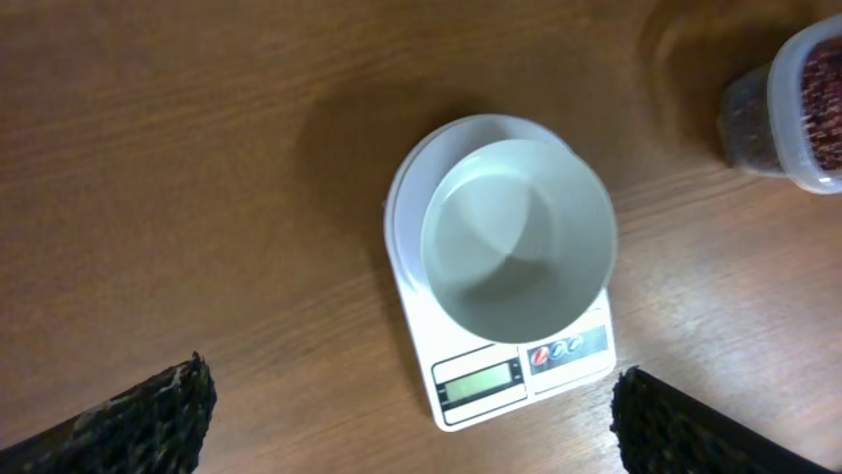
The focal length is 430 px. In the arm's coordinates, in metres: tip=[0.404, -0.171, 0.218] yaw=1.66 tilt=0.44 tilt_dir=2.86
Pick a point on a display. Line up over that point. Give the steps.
Display: at (492, 377)
Spot straight below the gripper: (369, 269)
Error right in the picture ≈ 0.092 m
Error up in the picture ≈ -0.082 m
Picture right, in the arm's axes = (cos(yaw), sin(yaw)) = (cos(1.66), sin(1.66)) = (-0.089, 0.996)
Picture up, in the arm's axes = (-sin(yaw), cos(yaw)) = (-0.996, -0.089)
Move = error right * picture right + error up * picture up = 0.092 * (-0.089, 0.996) + (-0.082) * (-0.996, -0.089) = (0.073, 0.099) m
Target = tip + move = (0.404, -0.171) + (0.073, 0.099) = (0.477, -0.072) m
Length of the move = sqrt(0.073^2 + 0.099^2) = 0.123 m
Lined up to begin with (within 0.02 m)? 0.123 >= 0.02, so no
